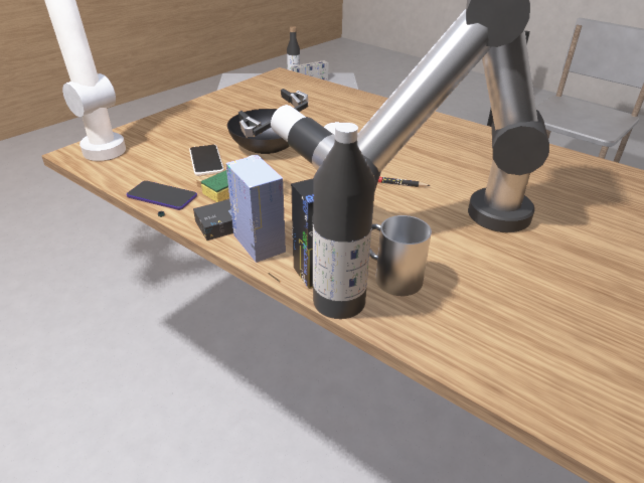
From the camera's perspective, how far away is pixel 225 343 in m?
1.934

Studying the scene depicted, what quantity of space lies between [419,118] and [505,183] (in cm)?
24.7

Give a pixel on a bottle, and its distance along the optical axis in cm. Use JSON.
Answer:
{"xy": [342, 226], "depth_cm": 72.1}

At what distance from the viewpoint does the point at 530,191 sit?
1.157 meters

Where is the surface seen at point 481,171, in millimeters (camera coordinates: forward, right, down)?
(1229, 380, -167)

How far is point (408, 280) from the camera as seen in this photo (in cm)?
85.5

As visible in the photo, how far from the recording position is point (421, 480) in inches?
59.67

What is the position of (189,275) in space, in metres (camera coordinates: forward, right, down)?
(2.248, -0.577, 0.147)

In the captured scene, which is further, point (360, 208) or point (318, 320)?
point (318, 320)

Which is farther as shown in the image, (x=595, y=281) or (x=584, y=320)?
(x=595, y=281)

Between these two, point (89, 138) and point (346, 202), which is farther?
point (89, 138)

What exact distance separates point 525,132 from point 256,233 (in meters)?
0.508

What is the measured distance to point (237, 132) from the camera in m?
1.323

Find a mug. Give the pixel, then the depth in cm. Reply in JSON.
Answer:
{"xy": [401, 258], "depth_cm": 82.7}

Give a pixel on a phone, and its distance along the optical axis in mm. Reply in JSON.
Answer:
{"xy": [162, 195], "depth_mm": 1110}

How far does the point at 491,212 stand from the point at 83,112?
36.29 inches

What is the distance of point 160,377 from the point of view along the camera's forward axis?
1.804m

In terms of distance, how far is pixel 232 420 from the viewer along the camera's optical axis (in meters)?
1.671

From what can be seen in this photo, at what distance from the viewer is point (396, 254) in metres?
0.826

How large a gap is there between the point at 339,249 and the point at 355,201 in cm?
8.2
